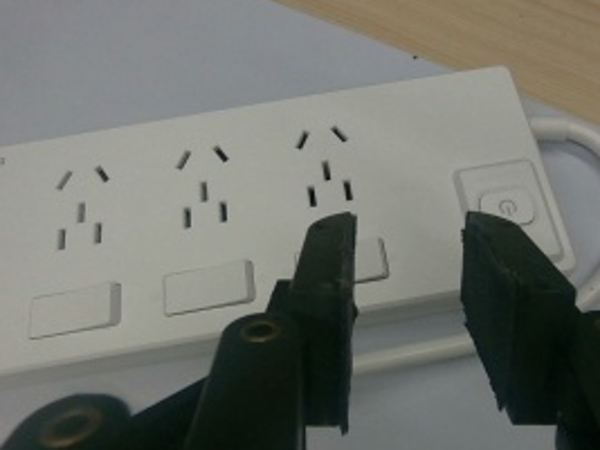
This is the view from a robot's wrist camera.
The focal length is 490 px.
Give me the depth of the power strip @ (228, 235). Answer: 17.1cm
In terms of distance to the camera, which is greater: the spot at (82, 381) or the spot at (320, 264)? Answer: the spot at (82, 381)
I'd like to know how much farther the spot at (41, 73) is than the spot at (371, 104) from where the camera is. Answer: 6.5cm
Camera-to-spot at (371, 412) range? Answer: 16.4cm
how far away is the spot at (491, 111) from the camera in this shot Answer: 17.3cm
Not the pixel distance, the real one: how far is the spot at (82, 210) from the power strip @ (228, 235)? Answer: 5.5cm
